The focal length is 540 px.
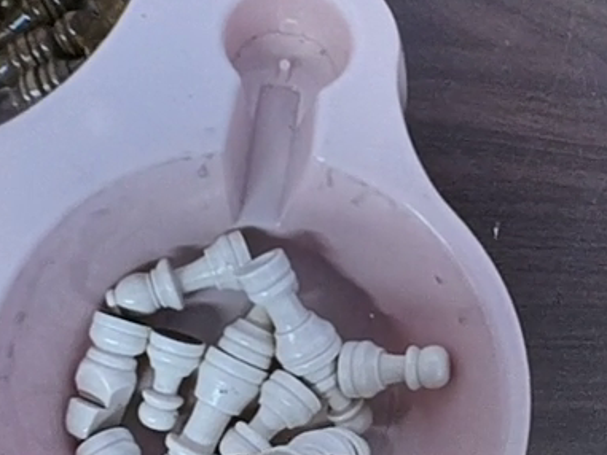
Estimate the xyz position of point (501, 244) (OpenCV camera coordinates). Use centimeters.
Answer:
(6.9, 0.6, 18.1)

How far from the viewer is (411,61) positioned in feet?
0.631

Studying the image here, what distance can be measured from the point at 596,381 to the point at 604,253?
0.048m

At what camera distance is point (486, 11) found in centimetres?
20.2

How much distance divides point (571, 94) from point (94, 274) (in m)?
0.188

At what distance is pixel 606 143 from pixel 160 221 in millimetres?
173

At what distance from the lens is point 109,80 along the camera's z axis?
12.4cm

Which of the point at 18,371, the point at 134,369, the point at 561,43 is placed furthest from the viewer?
the point at 561,43

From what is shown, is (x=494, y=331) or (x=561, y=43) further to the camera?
(x=561, y=43)

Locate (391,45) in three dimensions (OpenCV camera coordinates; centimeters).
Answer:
(2.3, -4.7, 13.5)

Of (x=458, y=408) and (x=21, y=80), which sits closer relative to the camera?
(x=458, y=408)

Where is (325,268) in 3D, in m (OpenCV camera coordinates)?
(0.007, 0.012, 0.164)

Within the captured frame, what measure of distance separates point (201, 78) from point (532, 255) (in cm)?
12.8

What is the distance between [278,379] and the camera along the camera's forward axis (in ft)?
0.451

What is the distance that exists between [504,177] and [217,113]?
112mm

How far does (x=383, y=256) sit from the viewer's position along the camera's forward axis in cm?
14.2

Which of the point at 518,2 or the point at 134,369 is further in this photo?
the point at 518,2

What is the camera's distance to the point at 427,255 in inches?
5.12

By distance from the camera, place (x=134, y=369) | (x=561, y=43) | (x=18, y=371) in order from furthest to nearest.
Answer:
(x=561, y=43) → (x=134, y=369) → (x=18, y=371)

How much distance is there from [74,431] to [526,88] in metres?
0.197

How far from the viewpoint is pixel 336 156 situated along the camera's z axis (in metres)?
0.127

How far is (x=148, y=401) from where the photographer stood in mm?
139

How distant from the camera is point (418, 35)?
0.640 ft
